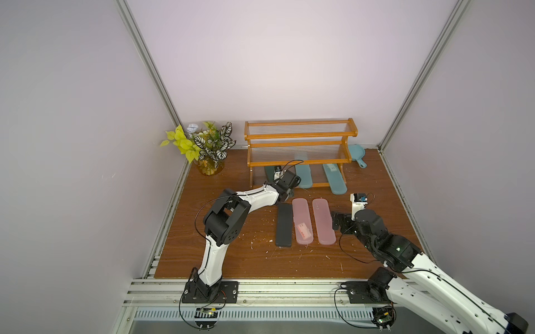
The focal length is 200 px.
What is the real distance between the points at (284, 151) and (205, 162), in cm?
40.1
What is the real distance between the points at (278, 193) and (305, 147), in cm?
40.2
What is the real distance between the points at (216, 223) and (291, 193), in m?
0.43
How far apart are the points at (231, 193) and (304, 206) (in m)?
0.50
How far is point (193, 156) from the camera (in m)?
0.89
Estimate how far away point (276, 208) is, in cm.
97.6
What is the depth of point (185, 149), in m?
0.92
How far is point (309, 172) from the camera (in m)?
1.06
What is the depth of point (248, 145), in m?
0.98
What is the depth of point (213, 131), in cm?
91.9
